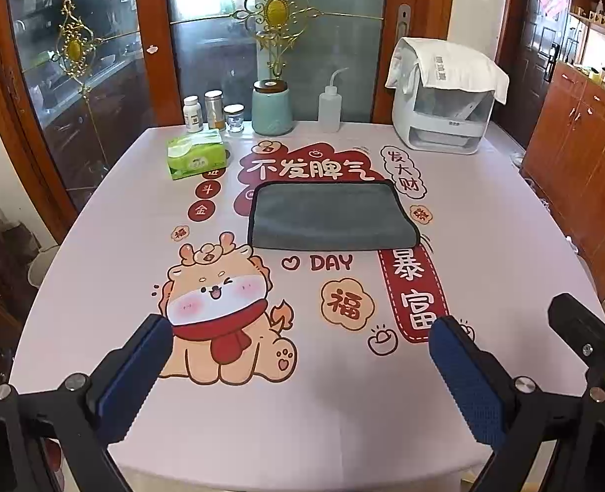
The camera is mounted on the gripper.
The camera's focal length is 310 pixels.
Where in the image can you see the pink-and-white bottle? The camera can't see the pink-and-white bottle from here.
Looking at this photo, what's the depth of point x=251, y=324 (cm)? Roughly 41.9 cm from the viewpoint.
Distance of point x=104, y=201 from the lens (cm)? That's 59.4 cm.
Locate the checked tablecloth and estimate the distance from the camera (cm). I can't spot any checked tablecloth.
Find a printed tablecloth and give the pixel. x=488, y=242
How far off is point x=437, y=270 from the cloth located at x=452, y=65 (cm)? 48.8 cm
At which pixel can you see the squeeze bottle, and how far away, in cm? x=328, y=106, 74.7 cm
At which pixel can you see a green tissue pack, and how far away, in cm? x=195, y=153, 61.5 cm
